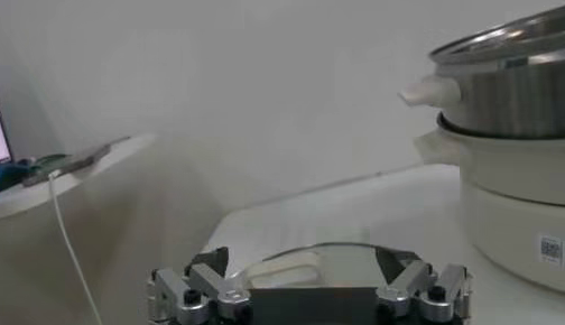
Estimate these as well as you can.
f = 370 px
Depth of the spot at (95, 3) from the viewer in millimetres? Roughly is fine.
Answer: 696mm
Determine whether the steamer at (549, 81) or the spot at (165, 8) is closer to the camera.
Answer: the steamer at (549, 81)
I need to know which of the spot at (96, 152) and the spot at (417, 108) is farther from the camera.
Answer: the spot at (417, 108)
At what distance from the camera does the spot at (15, 83) appear in millimetres? Roughly is fine.
Answer: 762mm
